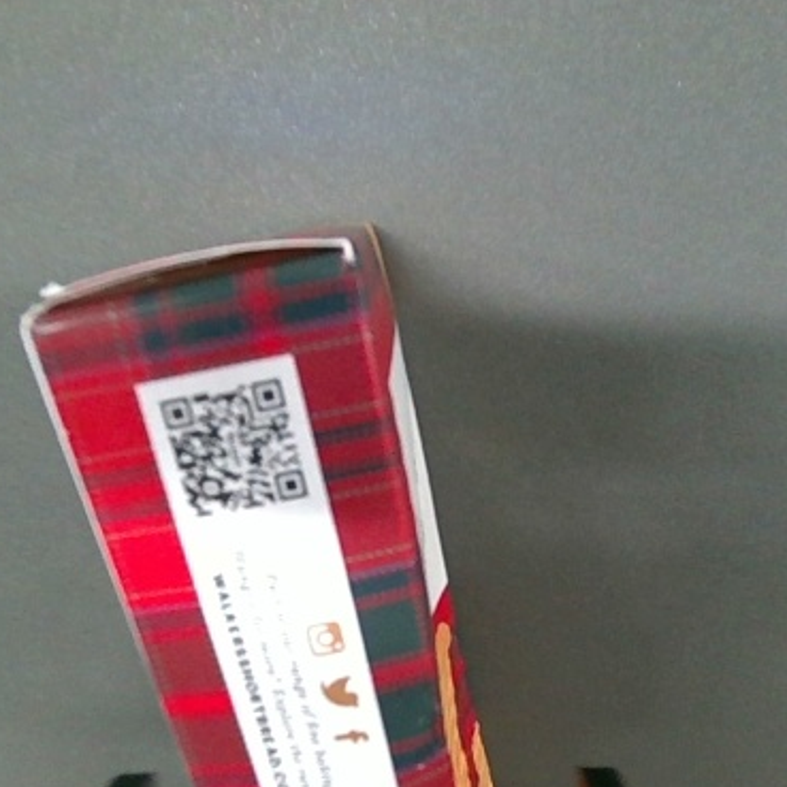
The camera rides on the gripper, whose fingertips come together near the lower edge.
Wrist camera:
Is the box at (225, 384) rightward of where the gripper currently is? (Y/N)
N

